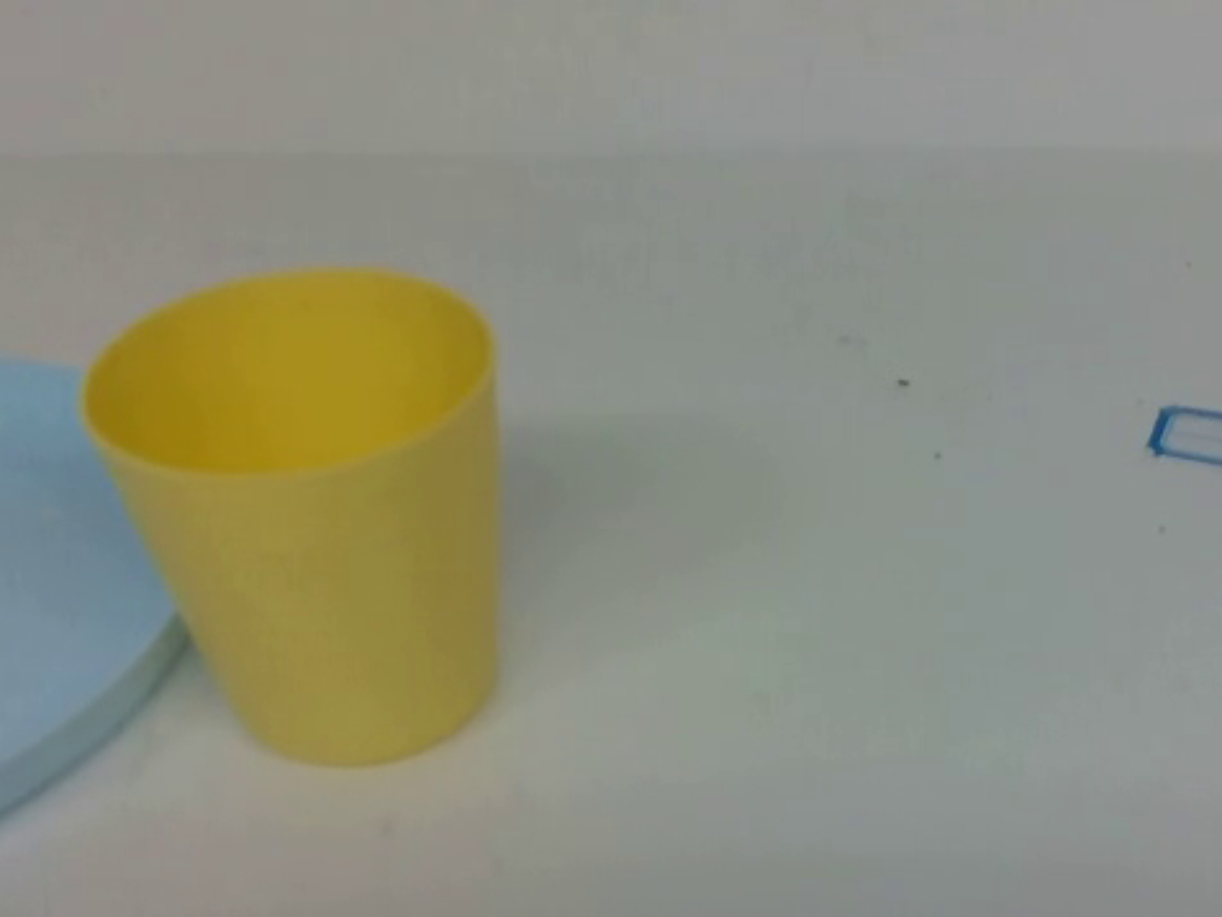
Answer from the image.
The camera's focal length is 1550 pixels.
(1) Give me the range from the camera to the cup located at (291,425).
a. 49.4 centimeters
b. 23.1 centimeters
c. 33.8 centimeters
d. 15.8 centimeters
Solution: c
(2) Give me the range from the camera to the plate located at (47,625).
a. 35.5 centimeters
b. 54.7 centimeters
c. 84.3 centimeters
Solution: a
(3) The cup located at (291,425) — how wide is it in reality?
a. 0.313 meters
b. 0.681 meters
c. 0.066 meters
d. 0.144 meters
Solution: c
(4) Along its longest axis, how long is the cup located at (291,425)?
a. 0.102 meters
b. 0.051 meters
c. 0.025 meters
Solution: a
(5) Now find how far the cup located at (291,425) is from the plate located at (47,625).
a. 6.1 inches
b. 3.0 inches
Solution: b
